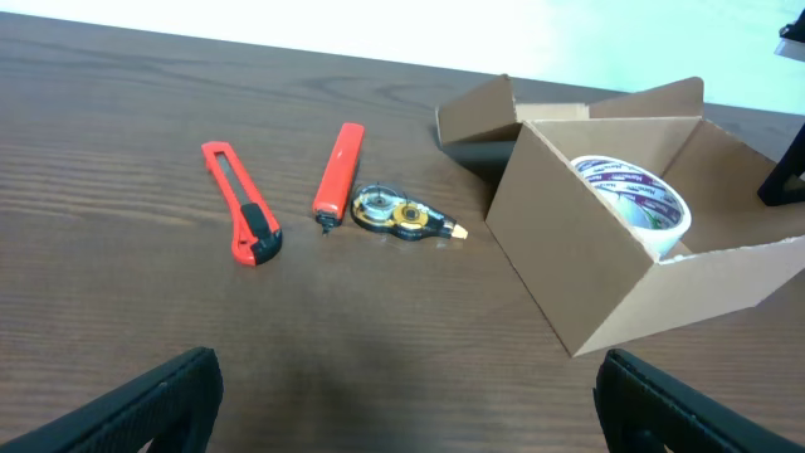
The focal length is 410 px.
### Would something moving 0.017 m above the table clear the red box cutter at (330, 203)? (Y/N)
N

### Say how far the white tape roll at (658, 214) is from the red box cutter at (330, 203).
0.241 m

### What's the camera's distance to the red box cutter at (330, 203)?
0.299 m

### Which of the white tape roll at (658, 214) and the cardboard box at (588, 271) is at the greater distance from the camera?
the white tape roll

